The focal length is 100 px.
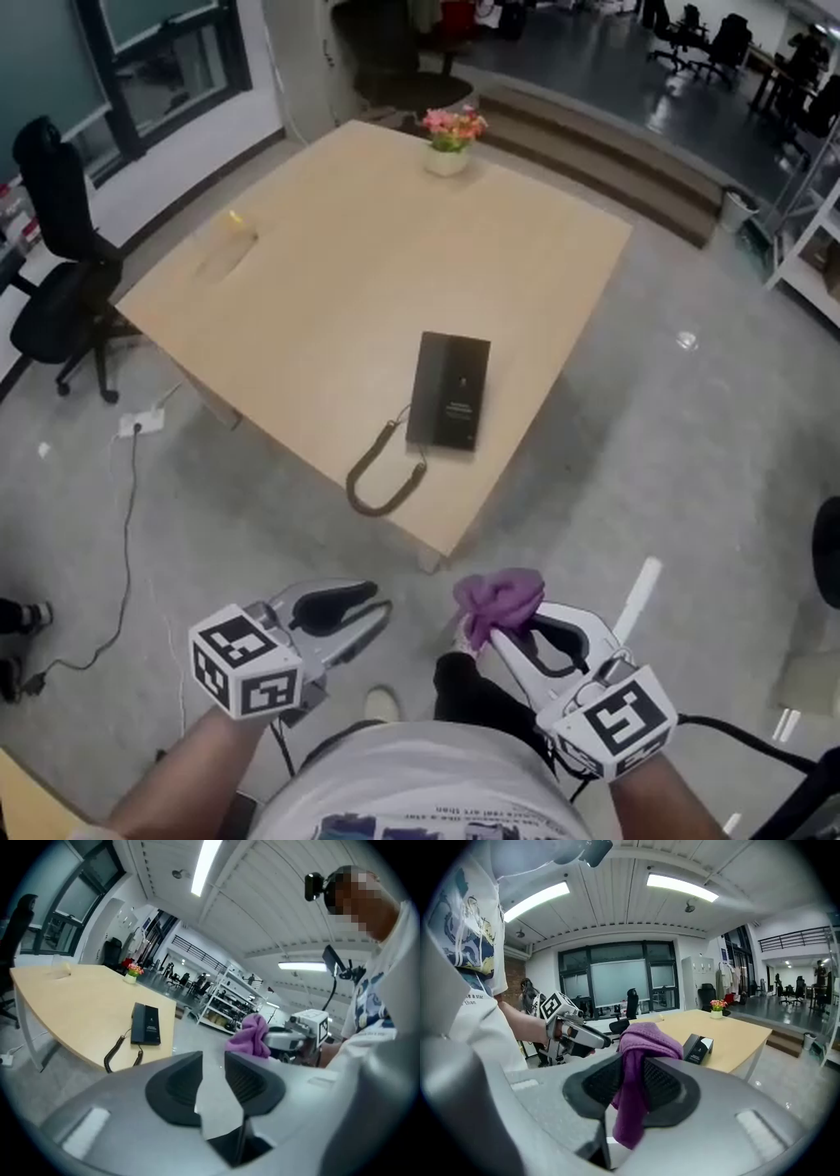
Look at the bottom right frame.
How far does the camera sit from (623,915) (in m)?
1.748

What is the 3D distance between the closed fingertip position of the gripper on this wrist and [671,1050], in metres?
0.048

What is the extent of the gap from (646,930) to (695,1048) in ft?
9.043

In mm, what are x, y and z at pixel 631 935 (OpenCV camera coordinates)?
(-61, -1807, 2246)

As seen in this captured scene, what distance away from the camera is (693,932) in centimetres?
230.8

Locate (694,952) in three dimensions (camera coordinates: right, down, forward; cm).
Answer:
(176.7, -156.1, 244.8)

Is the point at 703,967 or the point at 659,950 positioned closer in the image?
the point at 703,967

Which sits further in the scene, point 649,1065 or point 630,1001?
point 630,1001

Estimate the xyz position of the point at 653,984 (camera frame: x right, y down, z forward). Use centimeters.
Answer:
(57.0, -62.9, 278.5)

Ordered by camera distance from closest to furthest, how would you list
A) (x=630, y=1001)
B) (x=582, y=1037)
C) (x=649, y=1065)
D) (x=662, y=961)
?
(x=649, y=1065), (x=582, y=1037), (x=630, y=1001), (x=662, y=961)

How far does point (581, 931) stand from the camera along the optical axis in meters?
1.966

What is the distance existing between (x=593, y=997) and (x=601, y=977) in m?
0.581

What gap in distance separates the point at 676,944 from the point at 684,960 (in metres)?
0.628

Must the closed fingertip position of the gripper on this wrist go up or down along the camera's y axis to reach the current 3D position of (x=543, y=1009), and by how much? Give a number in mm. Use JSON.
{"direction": "up", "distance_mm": 44}

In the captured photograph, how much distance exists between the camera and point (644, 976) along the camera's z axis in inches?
107.02

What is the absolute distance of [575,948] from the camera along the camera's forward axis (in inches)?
92.56

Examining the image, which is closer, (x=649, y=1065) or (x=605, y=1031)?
(x=649, y=1065)

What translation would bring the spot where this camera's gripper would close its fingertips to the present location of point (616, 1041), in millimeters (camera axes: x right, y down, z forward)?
(-358, 726, 1980)

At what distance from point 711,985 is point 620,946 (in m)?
2.584

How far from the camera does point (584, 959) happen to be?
2.463 meters

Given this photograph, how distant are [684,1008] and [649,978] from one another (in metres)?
1.280

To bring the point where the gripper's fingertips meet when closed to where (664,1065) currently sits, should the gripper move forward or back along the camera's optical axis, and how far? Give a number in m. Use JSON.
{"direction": "back", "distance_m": 0.032}

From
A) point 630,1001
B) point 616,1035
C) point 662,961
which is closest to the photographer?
point 630,1001

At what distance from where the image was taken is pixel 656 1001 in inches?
113.99

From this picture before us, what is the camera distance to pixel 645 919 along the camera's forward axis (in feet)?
6.337

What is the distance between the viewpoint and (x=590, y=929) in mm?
1997

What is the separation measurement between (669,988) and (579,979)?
259.4 centimetres
